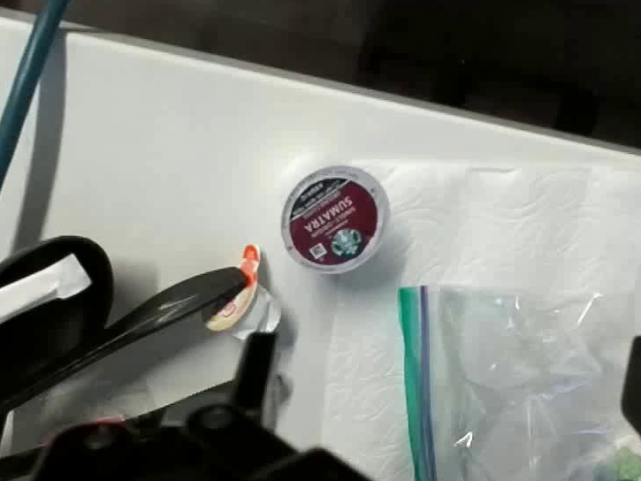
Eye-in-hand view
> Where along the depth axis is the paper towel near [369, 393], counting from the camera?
~387mm
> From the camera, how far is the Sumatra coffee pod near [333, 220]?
~295mm
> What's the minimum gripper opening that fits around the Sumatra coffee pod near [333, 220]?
~47mm
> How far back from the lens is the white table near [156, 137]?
~295mm
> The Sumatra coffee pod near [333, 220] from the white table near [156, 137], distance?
~89mm
